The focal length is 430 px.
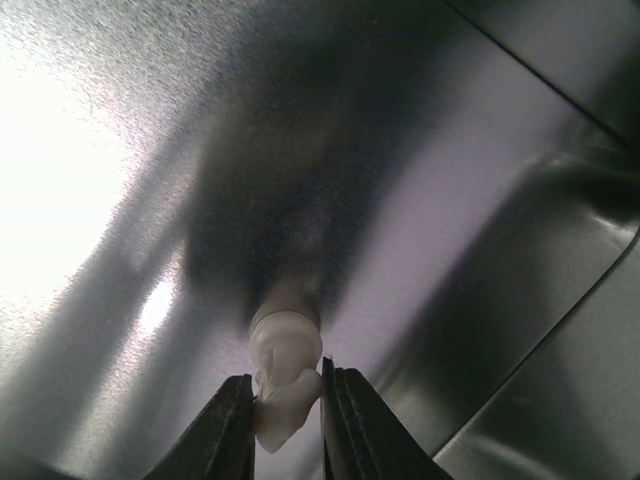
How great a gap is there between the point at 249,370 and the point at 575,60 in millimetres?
106

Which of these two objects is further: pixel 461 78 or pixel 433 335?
pixel 433 335

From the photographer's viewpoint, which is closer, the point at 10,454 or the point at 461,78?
the point at 461,78

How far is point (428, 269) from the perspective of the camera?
4.31 inches

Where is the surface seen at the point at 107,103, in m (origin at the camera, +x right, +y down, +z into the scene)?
(-0.045, -0.029, 0.088)

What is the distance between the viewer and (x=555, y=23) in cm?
9.4

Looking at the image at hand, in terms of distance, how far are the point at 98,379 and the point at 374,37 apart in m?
0.108

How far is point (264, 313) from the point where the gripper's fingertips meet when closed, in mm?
23

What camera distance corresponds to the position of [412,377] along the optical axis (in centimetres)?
12.1

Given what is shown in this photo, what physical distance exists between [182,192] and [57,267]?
37 mm

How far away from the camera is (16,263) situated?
97 millimetres

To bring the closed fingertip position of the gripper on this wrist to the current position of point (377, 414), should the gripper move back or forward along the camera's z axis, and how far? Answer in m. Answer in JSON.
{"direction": "back", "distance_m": 0.023}

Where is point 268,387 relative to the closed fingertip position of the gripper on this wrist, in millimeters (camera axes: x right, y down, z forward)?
(-6, -3, -3)

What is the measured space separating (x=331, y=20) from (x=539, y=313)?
0.294ft

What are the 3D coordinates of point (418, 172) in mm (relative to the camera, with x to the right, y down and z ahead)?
(22, -15, 100)

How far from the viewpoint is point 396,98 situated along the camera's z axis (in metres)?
0.094

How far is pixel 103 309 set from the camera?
0.104m

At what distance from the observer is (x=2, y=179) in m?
0.090

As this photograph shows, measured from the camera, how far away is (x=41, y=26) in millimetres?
81

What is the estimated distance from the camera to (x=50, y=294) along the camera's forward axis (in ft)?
0.331

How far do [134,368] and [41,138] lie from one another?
0.202 feet

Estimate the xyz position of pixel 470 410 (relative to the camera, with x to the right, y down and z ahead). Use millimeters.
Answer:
(43, 49, 127)

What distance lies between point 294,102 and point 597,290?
0.297 feet

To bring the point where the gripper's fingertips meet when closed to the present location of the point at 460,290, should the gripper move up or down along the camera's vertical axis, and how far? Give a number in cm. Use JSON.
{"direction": "up", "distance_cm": 2.2}
